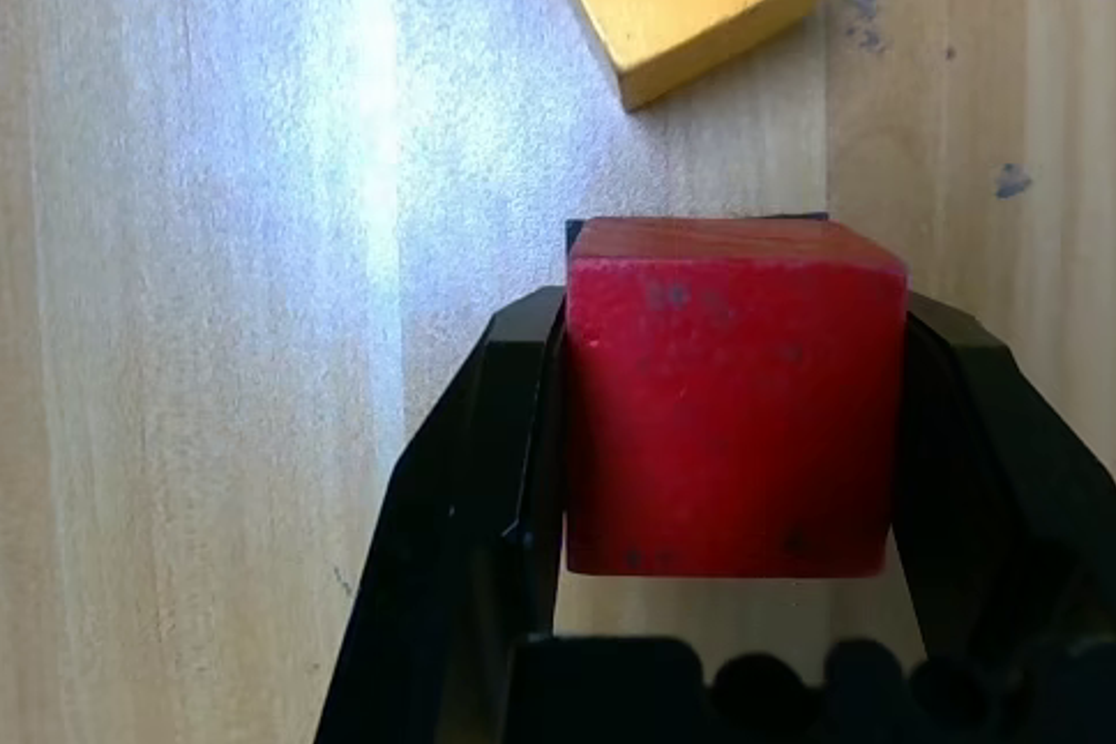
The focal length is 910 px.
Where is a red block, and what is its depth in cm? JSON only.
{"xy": [734, 344], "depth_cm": 11.3}
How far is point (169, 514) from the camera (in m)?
0.170
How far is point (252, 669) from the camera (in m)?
0.169
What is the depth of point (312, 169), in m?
0.173
